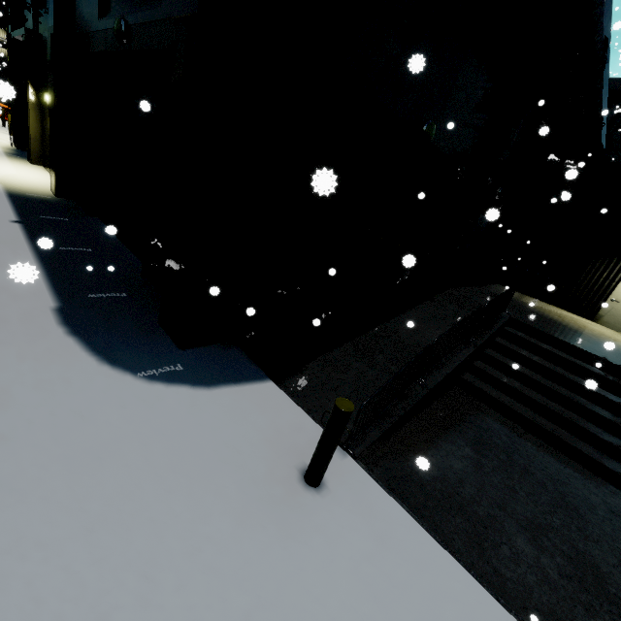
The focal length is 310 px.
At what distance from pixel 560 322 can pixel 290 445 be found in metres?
10.2

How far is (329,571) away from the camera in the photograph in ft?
9.37

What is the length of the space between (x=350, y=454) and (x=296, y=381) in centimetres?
154

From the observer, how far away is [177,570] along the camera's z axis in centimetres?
254

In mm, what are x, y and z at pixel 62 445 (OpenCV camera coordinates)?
(-2526, 1379, 3164)

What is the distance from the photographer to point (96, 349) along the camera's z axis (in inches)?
180

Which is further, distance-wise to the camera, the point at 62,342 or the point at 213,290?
the point at 62,342

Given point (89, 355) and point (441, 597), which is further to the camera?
point (89, 355)

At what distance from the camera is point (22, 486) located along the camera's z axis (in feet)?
8.98

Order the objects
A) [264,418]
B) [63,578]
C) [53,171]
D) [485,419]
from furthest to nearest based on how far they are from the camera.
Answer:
1. [53,171]
2. [485,419]
3. [264,418]
4. [63,578]

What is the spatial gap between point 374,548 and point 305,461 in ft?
3.77

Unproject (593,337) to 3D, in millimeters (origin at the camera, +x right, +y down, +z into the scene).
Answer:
(8540, 806, 9375)

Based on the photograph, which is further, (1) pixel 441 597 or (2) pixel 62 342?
(2) pixel 62 342

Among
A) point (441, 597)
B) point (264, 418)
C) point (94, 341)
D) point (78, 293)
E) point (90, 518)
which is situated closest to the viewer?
point (90, 518)

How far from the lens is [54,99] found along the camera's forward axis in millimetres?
9781

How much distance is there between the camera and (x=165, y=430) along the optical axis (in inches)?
145

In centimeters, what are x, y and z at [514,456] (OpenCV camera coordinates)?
(354, 253, 539)

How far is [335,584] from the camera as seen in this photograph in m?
2.78

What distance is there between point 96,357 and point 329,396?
3.53m

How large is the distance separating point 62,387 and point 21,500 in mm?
1439

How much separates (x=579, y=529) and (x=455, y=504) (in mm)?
1933

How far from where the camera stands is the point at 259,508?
3176 millimetres

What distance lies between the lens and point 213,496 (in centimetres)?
316
